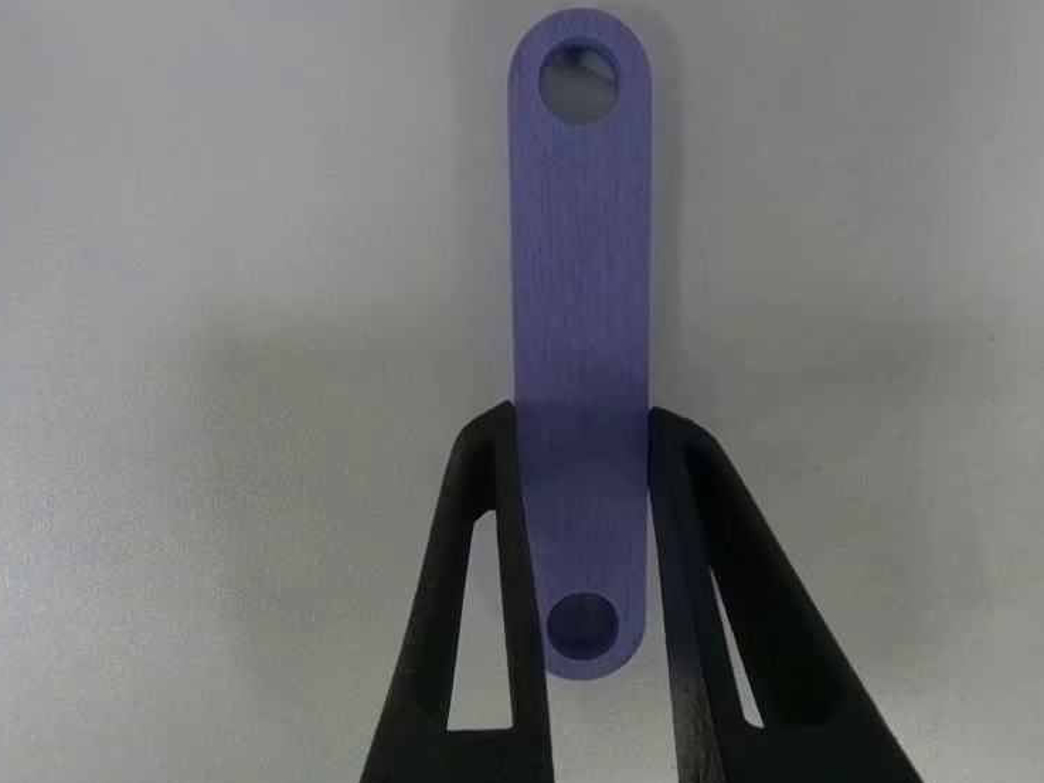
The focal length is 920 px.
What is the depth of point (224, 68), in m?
0.12
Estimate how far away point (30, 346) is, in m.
0.13
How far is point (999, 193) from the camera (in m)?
0.12
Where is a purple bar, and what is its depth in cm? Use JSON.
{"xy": [577, 162], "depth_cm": 11.4}
